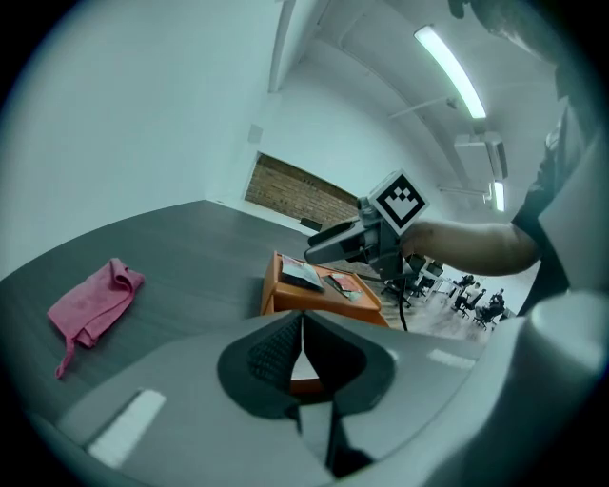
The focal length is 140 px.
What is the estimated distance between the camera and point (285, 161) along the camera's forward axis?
1.65m

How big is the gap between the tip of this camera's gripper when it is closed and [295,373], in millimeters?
138

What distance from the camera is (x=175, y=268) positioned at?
0.777ft

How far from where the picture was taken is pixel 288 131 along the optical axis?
4.985 feet

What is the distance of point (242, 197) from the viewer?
65.04 inches

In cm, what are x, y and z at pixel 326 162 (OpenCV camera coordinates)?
(32.2, -107.3, 176.3)

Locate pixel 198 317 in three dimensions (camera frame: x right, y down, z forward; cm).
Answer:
(-15.9, 11.5, 17.6)

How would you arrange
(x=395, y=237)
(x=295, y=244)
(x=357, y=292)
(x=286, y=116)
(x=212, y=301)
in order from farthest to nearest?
(x=286, y=116)
(x=295, y=244)
(x=357, y=292)
(x=212, y=301)
(x=395, y=237)

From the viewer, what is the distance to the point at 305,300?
0.751 ft

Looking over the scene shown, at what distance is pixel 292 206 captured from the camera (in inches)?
78.13

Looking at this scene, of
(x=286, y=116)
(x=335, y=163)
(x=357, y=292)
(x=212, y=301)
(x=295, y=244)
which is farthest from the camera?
(x=335, y=163)

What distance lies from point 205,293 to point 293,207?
6.106 feet

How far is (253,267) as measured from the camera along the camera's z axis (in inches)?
14.97

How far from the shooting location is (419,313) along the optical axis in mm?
2123

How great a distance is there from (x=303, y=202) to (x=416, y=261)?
2040mm

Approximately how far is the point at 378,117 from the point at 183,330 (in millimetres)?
2899

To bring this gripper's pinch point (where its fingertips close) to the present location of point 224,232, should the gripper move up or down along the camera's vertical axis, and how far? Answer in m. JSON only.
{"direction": "up", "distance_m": 0.090}

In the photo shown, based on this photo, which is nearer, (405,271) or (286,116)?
(405,271)

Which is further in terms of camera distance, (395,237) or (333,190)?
(333,190)

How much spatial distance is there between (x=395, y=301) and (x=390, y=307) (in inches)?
14.84

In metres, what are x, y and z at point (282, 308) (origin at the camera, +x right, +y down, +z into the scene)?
(-0.034, 0.111, 0.224)

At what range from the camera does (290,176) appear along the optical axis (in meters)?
1.84

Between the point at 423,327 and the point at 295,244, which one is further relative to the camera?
the point at 423,327

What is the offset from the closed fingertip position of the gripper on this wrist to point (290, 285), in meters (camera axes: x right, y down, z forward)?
(-0.029, 0.022, 0.129)

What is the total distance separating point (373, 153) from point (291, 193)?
1409 millimetres

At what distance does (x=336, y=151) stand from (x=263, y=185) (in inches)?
42.99

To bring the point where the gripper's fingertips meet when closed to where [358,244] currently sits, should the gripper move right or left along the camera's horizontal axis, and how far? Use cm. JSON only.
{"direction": "right", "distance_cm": 7.1}
